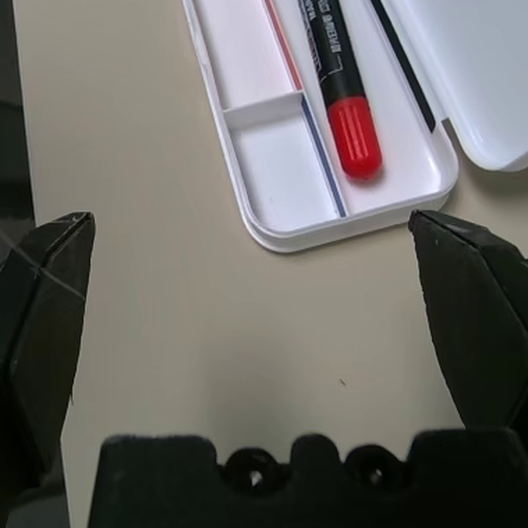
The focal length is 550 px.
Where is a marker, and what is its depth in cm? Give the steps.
Pixel: (344, 95)
Endpoints: (315, 65), (353, 55)
Apparent span = √((353 - 315)² + (65 - 55)²) = 39 px
True span ≈ 1.6 cm
Depth = focal length × true span / apparent span = 550 × 1.6 / 39 = 22.6 cm
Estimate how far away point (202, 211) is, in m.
0.229
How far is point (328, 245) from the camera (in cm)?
21.6
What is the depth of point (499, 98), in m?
0.199
